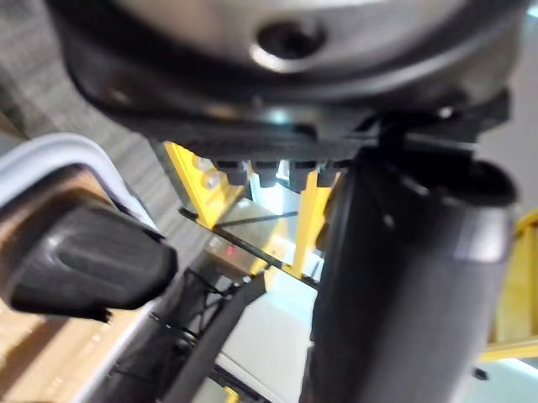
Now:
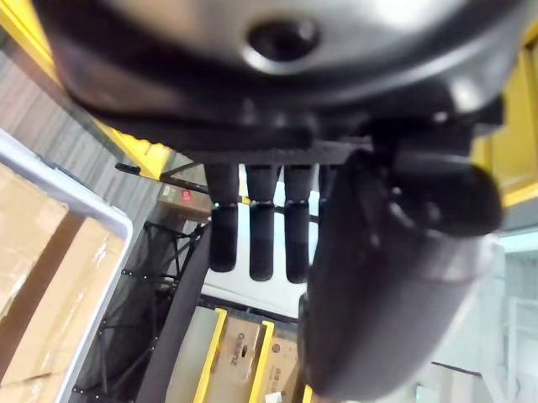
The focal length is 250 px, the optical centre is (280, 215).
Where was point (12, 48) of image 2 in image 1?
hidden
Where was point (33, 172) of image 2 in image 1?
[117, 198]
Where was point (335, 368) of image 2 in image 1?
on the gripper
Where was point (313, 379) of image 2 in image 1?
out of view
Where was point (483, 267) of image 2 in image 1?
on the gripper
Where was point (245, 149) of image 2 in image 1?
on the gripper
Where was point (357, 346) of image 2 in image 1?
on the gripper
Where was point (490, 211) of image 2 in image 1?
on the gripper
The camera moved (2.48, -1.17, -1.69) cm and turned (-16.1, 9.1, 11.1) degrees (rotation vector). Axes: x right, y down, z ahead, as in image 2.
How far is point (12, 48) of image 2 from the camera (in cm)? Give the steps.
Match in image 1: hidden, so can't triangulate
Depth by eye ≈ 66.7 cm
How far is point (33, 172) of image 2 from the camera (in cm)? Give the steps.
Match in image 1: (117, 198)
Lens distortion: small
Without the rotation = (117, 198) rotated by (16.1, -9.1, -11.1) degrees = (36, 160)
Parallax in y = 160 - 172 = -12 px
Pixels from centre = 160 - 215 = -55 px
Depth = (focal length × move down - pixels from centre × move ahead) / parallax = (250 × (-1.17) - (-55) × (-1.69)) / (-12) = (-292.5 - 92.95) / (-12) = -385.45 / (-12) = 32.1 cm
